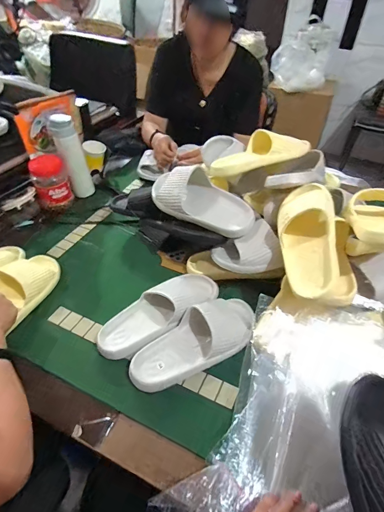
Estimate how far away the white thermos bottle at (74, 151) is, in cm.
93.2
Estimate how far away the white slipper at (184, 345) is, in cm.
58.0
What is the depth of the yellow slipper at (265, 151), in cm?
71.6
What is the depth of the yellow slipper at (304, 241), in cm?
59.3
